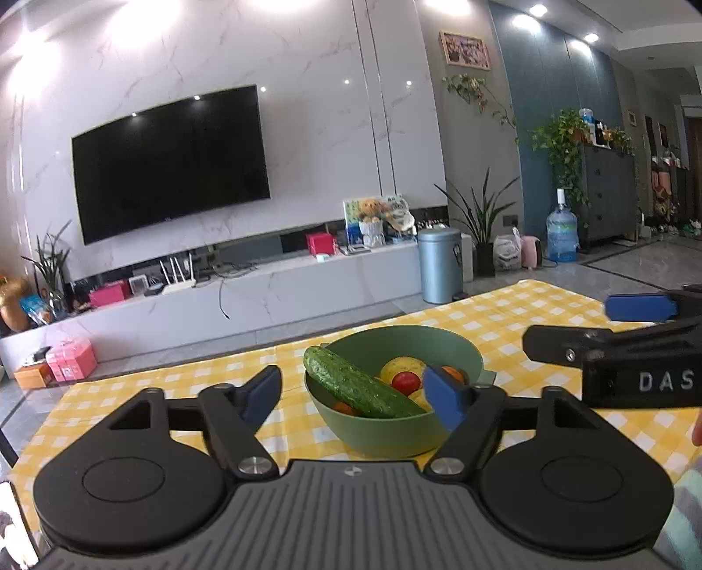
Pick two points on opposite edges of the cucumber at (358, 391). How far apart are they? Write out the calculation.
Actual span: about 3.4 cm
Opposite edges: (350, 406), (368, 376)
Apparent span = sqrt((368 - 350)^2 + (406 - 376)^2) = 35 px
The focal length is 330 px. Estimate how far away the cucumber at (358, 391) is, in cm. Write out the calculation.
Depth = focal length * actual span / apparent span = 330 * 3.4 / 35 = 32.1 cm
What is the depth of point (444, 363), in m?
0.401
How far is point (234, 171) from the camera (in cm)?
164.6
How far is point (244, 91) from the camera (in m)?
1.529
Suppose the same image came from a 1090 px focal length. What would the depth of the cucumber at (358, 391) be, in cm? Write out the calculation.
Depth = focal length * actual span / apparent span = 1090 * 3.4 / 35 = 105.9 cm
